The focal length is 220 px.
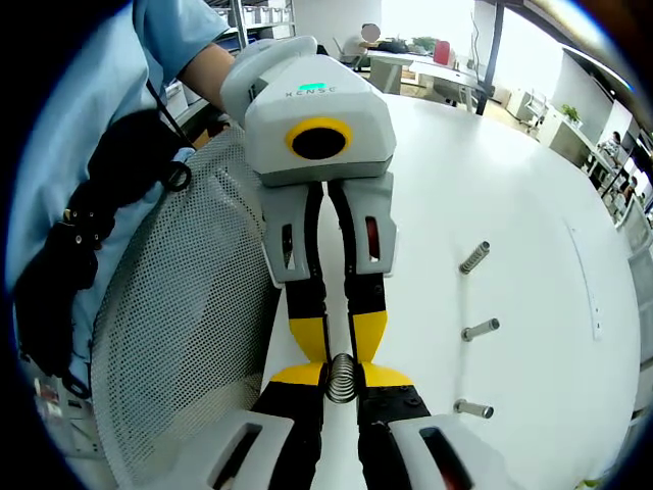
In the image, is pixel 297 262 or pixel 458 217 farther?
pixel 458 217

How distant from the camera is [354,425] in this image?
0.169 m

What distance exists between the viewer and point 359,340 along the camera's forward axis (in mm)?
122

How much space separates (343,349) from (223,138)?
0.271 meters

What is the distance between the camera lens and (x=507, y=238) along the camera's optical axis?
26.5 cm

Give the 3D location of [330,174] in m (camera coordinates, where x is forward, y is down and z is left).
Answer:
(0.112, -0.047, 0.003)

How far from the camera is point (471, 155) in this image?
370 millimetres

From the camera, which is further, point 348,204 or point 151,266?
point 151,266

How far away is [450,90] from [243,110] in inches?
115.28

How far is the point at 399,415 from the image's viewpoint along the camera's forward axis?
0.199 feet

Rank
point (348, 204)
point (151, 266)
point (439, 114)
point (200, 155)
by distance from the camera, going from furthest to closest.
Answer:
1. point (439, 114)
2. point (200, 155)
3. point (151, 266)
4. point (348, 204)

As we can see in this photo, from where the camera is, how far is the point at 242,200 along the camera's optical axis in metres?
0.237

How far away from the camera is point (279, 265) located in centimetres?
12.5

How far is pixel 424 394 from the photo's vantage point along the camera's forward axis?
180mm

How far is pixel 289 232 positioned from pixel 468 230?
0.269 metres

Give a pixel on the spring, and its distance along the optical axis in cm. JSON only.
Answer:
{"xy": [342, 379], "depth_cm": 10.2}

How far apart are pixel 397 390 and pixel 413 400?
1.1 centimetres

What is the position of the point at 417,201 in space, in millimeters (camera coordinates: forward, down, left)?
(302, -88, -123)
